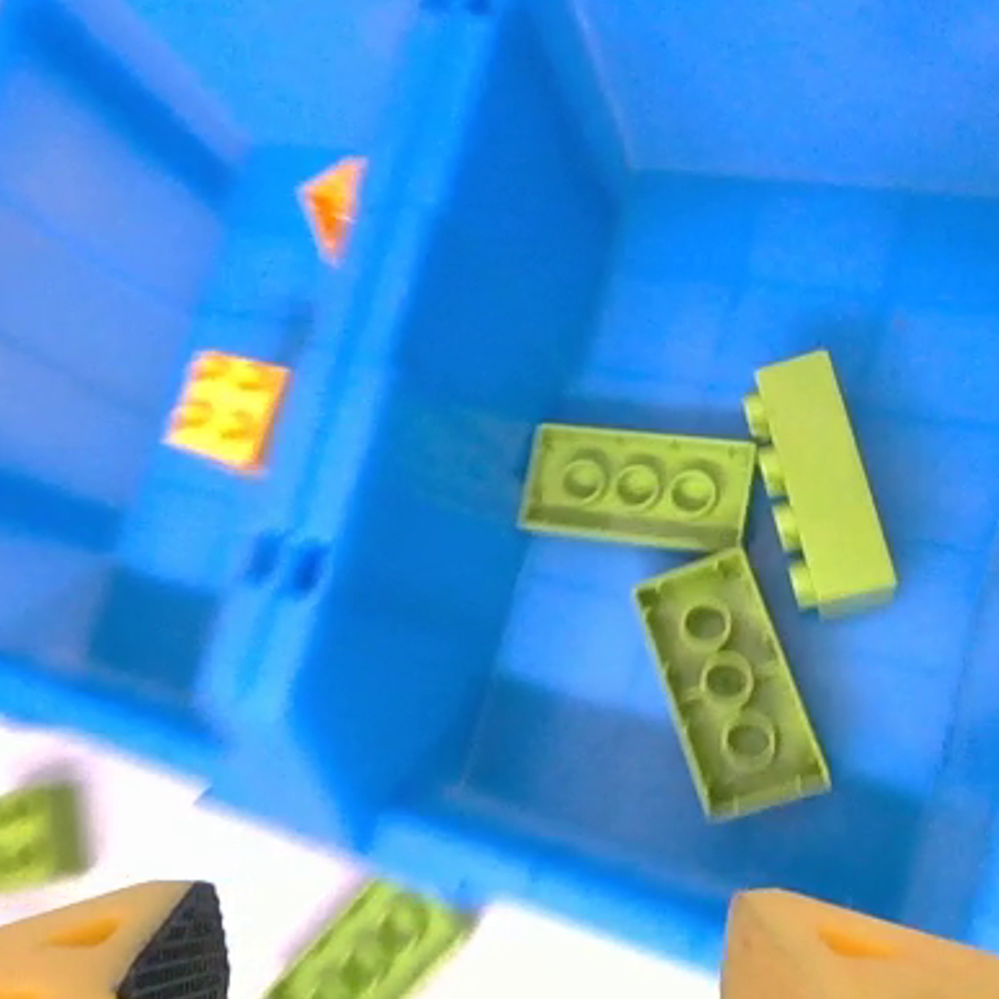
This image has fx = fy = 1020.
If sunlight bounced off a mirror at the green brick at 600,484 and landed on the small orange square at 220,419, which way in the frame would the reflected light travel, right or left?
A) right
B) left
B
If a scanner read this picture from top to bottom, which of the green brick at 600,484 or the green lego at 736,708 would get scanned last?
A) the green brick
B) the green lego
B
If the small orange square at 220,419 is handed over to where the green brick at 600,484 sits, which way does it travel in the image, left or right?
A) right
B) left
A
The green lego at 736,708 would end up on which side, left or right, if the picture were turned through 180°?
A) right
B) left
B
